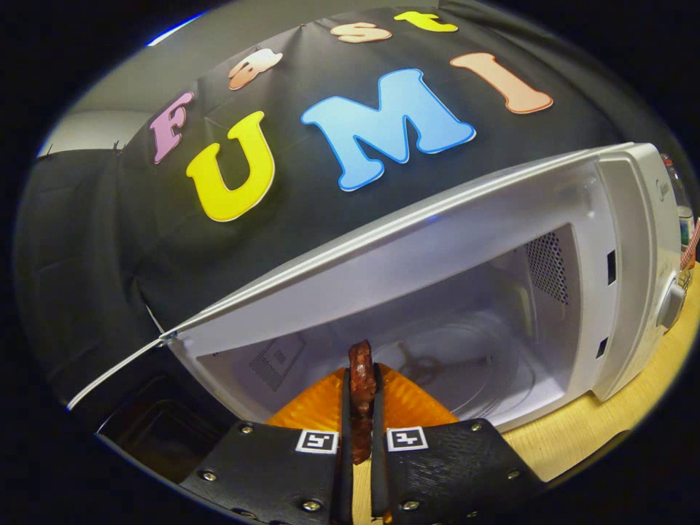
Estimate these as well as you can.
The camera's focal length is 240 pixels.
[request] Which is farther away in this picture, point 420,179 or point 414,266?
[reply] Point 420,179.
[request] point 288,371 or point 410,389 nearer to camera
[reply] Point 410,389.
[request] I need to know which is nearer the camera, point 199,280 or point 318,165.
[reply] Point 318,165.
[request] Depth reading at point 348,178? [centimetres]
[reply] Around 50.1 centimeters.
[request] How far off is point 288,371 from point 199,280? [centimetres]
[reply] Around 50.0 centimeters.
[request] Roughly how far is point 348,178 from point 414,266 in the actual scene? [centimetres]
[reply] Around 45.7 centimeters.
